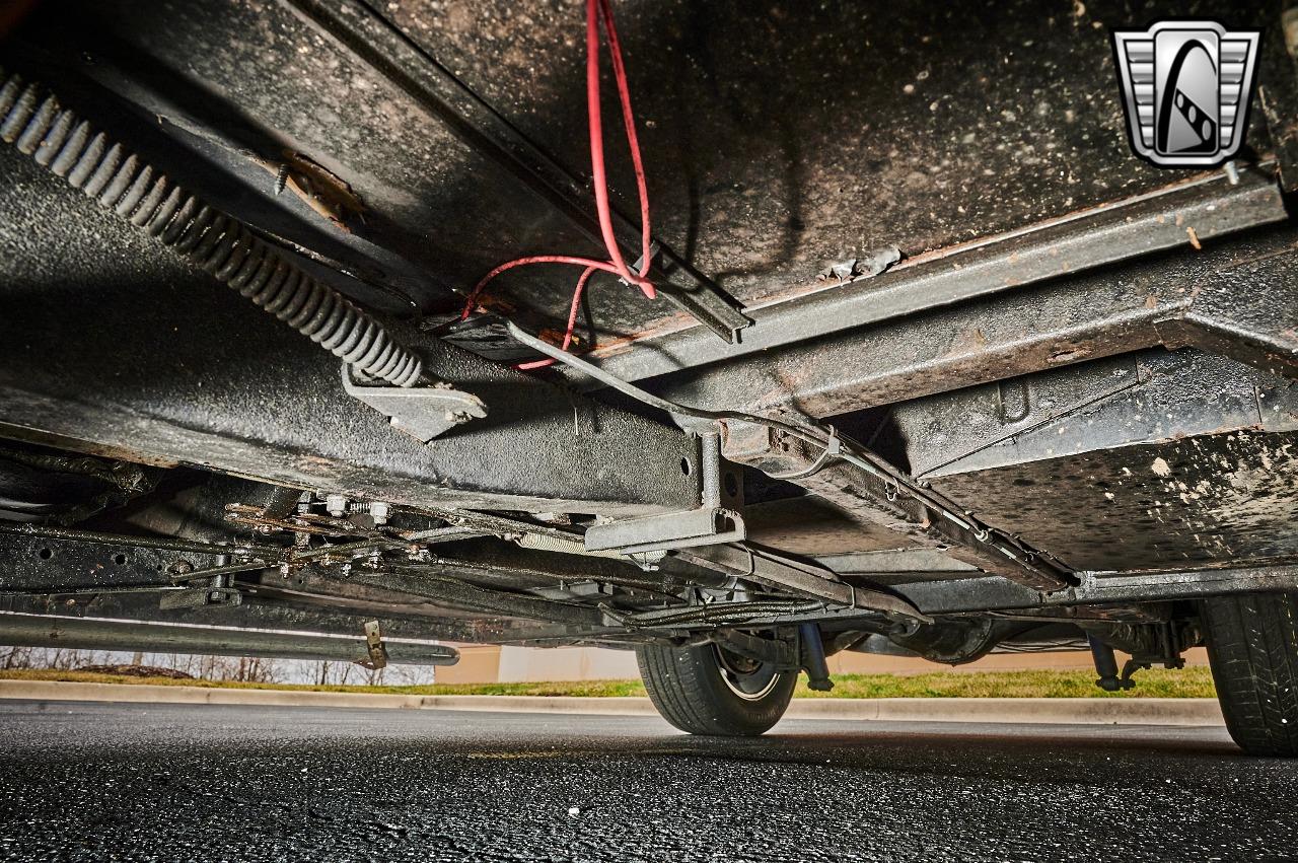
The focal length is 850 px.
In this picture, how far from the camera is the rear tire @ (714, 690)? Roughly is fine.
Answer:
The rear tire @ (714, 690) sits about 343 cm away.
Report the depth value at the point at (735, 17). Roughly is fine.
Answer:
That's 82 cm.
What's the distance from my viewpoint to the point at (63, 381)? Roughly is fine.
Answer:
Roughly 89 cm from the viewpoint.
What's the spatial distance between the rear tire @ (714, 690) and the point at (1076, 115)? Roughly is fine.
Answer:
My estimate is 286 cm.
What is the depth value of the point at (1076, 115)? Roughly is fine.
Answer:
Close to 93 cm.
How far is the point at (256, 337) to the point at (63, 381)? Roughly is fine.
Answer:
Just about 21 cm.
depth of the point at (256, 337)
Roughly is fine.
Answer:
About 104 cm from the camera.
